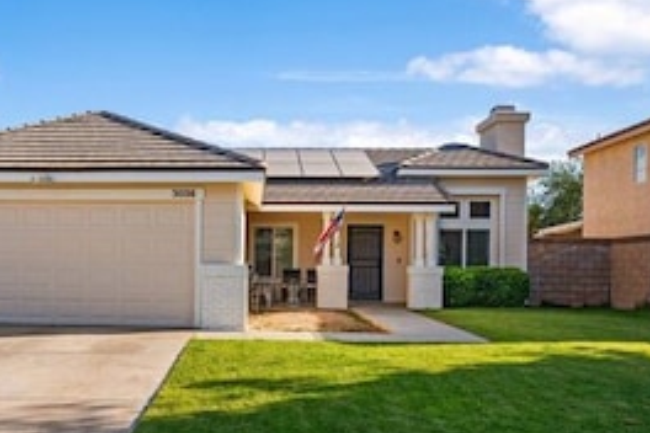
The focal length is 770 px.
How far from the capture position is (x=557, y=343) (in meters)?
12.0

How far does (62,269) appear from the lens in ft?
42.6

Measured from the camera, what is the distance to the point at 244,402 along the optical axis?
279 inches

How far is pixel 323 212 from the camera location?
1830 centimetres

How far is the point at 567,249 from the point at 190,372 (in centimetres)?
1377

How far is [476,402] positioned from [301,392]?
164 centimetres

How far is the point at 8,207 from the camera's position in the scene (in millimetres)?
12981

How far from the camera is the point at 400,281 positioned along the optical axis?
66.0 feet

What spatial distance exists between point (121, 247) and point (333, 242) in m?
6.32

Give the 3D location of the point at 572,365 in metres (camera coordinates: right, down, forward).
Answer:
(2.90, 1.81, 9.67)

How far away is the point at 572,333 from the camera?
13513 mm

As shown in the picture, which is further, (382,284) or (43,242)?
(382,284)

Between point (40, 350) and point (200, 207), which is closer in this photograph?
point (40, 350)

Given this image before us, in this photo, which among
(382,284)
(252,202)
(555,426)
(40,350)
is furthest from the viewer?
(382,284)

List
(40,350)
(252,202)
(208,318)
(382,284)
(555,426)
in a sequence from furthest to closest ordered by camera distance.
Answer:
1. (382,284)
2. (252,202)
3. (208,318)
4. (40,350)
5. (555,426)

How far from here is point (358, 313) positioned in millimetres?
16681

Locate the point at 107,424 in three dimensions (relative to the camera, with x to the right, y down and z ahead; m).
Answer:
(-1.86, 1.78, 6.29)

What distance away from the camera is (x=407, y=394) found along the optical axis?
7603 millimetres

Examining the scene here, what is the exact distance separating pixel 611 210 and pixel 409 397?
21303 mm

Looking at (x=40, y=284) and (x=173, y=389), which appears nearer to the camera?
(x=173, y=389)

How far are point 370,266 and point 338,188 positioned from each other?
2.28 metres

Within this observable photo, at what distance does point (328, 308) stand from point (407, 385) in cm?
949

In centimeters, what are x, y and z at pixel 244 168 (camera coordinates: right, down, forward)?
(-136, -78, 1276)
